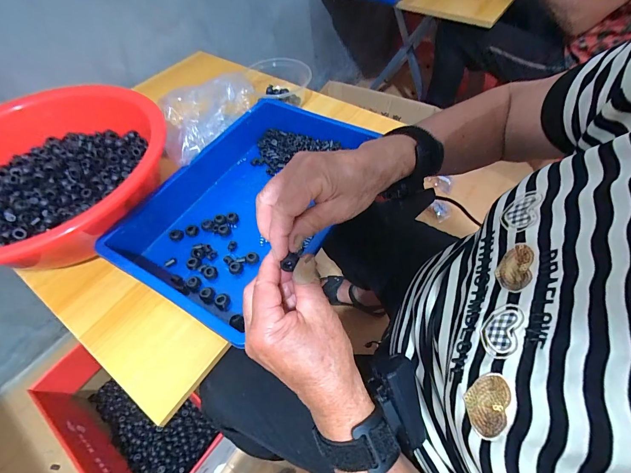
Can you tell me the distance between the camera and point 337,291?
87.8 centimetres

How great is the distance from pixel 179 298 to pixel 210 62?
2.210 feet

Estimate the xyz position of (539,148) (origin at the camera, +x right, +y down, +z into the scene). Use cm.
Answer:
(22.4, -8.8, 30.0)

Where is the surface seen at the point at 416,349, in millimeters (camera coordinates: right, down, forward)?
(97, 109, 290)

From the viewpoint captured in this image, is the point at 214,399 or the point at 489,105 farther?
the point at 214,399

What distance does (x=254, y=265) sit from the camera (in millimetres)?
418

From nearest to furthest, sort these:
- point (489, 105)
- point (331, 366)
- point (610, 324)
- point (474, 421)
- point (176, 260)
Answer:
point (610, 324), point (474, 421), point (331, 366), point (489, 105), point (176, 260)

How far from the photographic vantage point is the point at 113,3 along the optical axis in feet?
2.180

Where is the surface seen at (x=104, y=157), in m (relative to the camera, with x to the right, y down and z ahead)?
(-0.341, -0.128, 0.487)

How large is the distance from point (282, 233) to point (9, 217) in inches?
16.46

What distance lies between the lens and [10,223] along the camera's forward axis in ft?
1.302

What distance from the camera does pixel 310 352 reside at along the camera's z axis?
0.213 m

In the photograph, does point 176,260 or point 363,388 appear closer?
point 363,388

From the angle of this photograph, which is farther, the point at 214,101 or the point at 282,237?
the point at 214,101

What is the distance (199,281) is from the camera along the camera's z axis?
15.76 inches

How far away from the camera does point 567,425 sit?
13.9cm

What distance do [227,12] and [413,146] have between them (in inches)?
37.13

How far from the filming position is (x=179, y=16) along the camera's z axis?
0.775 m

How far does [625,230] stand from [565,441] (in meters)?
0.110

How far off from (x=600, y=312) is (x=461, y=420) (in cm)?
9.7

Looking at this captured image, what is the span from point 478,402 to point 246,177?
0.451m

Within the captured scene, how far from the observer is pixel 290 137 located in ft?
1.776

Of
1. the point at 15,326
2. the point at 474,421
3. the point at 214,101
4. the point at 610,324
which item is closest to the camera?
the point at 610,324
